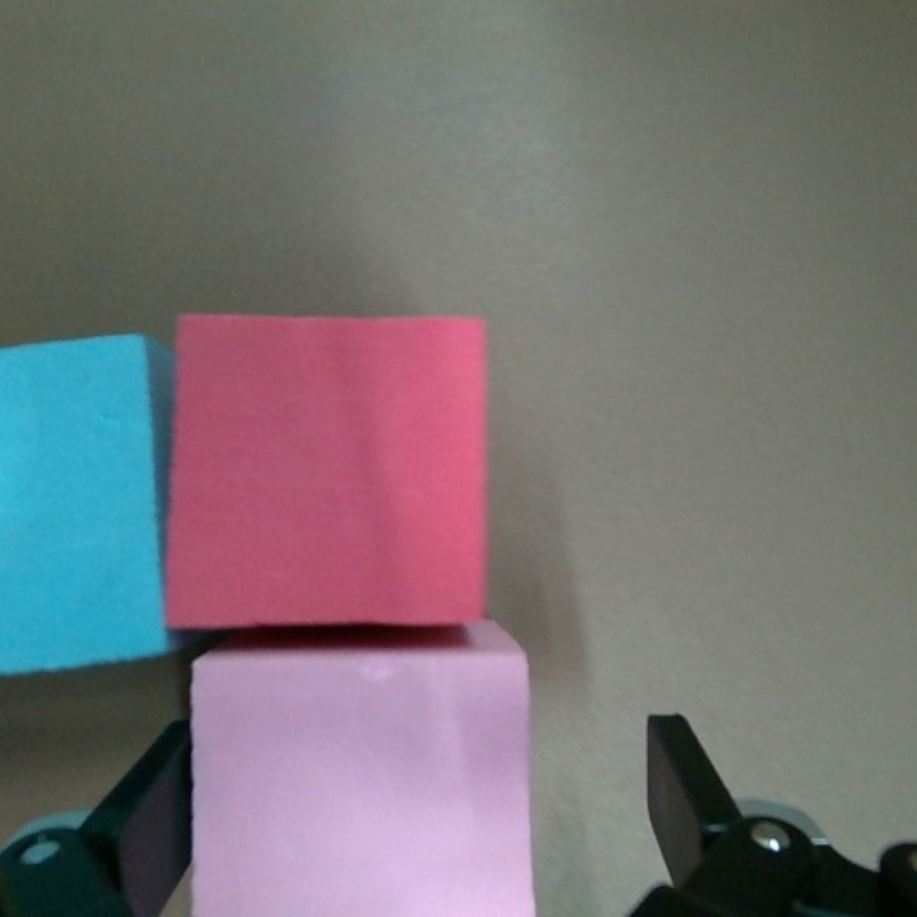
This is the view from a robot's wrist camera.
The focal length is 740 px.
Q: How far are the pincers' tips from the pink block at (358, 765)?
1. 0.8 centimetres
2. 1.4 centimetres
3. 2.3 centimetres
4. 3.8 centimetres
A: 4. 3.8 centimetres
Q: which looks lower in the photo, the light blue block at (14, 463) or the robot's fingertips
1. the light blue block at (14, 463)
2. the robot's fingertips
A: 2. the robot's fingertips
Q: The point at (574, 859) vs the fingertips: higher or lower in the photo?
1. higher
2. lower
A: 2. lower
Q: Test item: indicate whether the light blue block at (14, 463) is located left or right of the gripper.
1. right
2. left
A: 2. left
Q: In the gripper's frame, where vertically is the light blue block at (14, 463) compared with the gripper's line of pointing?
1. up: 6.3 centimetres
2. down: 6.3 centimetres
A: 1. up: 6.3 centimetres
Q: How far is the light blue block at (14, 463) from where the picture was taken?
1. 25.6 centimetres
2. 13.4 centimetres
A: 2. 13.4 centimetres
